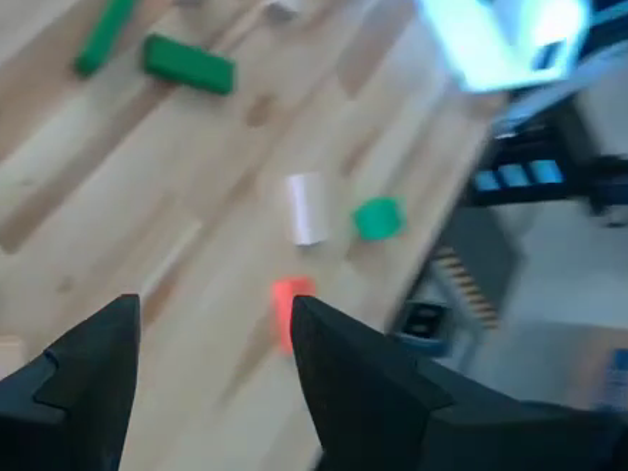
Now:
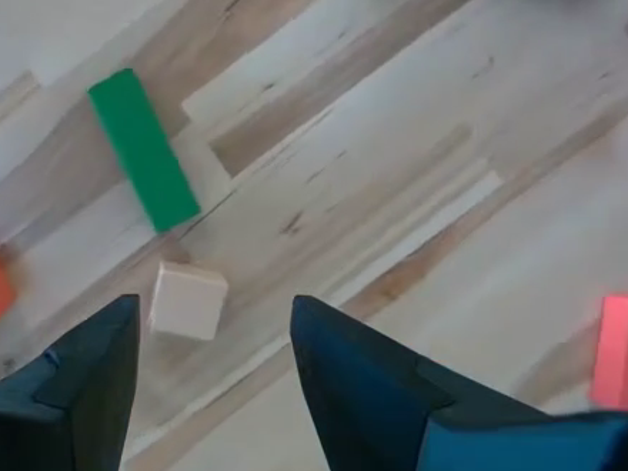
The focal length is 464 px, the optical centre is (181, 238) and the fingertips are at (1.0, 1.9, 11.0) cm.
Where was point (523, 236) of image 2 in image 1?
[220, 258]
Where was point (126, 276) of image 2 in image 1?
out of view
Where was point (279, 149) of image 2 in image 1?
[43, 228]
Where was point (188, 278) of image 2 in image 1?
out of view
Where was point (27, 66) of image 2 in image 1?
out of view
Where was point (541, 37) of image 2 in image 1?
[203, 128]
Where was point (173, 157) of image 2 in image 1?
out of view
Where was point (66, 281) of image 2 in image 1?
out of view
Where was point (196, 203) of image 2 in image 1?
out of view
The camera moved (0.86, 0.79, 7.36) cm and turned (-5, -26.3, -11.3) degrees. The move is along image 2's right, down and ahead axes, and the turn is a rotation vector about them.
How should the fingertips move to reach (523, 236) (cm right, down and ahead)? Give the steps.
Same point in image 1: (220, 258)
Lens distortion: small
Without the rotation = (220, 258) rotated by (5, 26.3, 11.3) degrees = (458, 249)
Disparity in x = 458 − 523 = -65 px
Pixels from centre = 458 − 181 = 277 px
Depth = (focal length × move right − pixels from centre × move ahead) / disparity = (464 × 0.86 − 277 × 7.36) / (-65) = (399.04 − 2038.72) / (-65) = -1639.68 / (-65) = 25.2 cm
Right of the camera ≈ 18.8 cm
Down from the camera ≈ -0.1 cm
From the fingertips = (right, down, depth) − fingertips = (18.8, -0.1, 25.2) − (1.0, 1.9, 11.0) = (17.8, -2.0, 14.2) cm
Between the fingers? no
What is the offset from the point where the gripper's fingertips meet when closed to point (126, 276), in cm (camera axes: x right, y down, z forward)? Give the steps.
Same point in image 1: out of view, so can't triangulate
Estimated depth ≈ 23.2 cm
Right of the camera = (x − centre x) × depth / focal length = (126 − 181) × 23.2 / 464 = -2.8 cm
Down from the camera = (y − centre y) × depth / focal length = (276 − 238) × 23.2 / 464 = 1.9 cm
From the fingertips = (right, down, depth) − fingertips = (-2.8, 1.9, 23.2) − (1.0, 1.9, 11.0) = (-3.8, 0.0, 12.2) cm
Between the fingers? no
